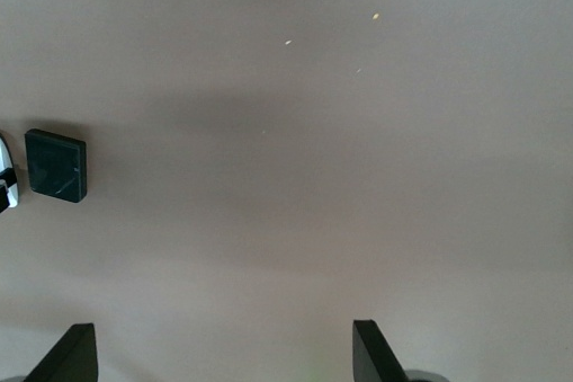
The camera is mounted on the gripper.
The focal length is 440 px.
<question>Is the separation between the phone at (57, 166) and the tool tip below 100 cm?</question>
<answer>yes</answer>
